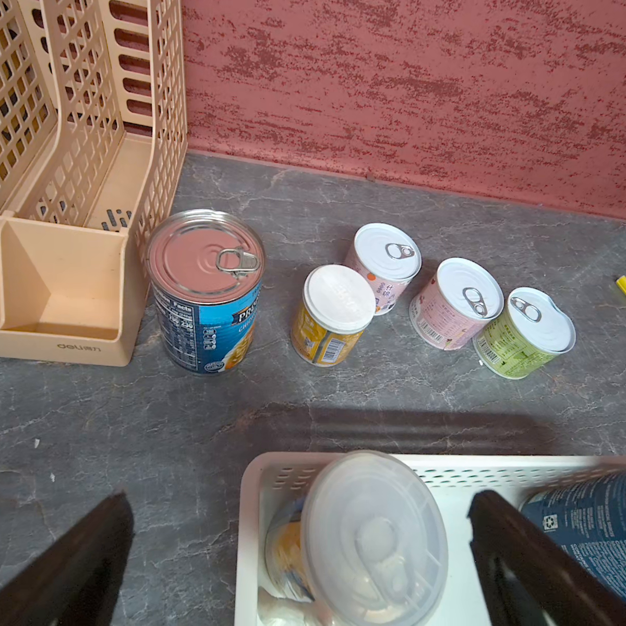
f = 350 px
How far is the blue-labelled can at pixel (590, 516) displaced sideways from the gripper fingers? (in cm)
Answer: 20.0 to the right
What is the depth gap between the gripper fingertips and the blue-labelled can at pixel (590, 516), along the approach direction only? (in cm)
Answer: 9.3
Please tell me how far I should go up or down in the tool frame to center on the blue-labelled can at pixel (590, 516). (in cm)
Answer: 13.9 down
